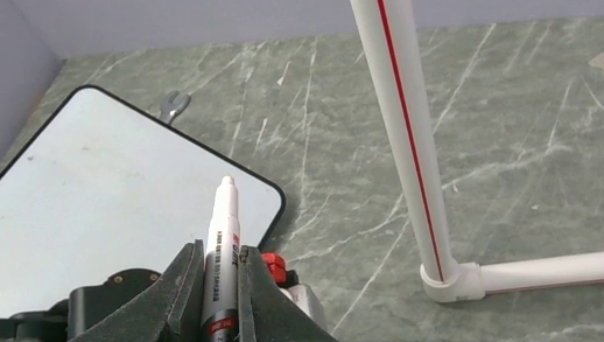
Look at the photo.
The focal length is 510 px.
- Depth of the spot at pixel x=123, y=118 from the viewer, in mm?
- 597 millimeters
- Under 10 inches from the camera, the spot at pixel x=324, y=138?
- No
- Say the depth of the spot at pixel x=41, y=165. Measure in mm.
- 551 millimeters
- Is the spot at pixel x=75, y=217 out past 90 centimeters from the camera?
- No
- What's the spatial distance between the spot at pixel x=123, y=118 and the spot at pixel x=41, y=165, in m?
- 0.110 meters
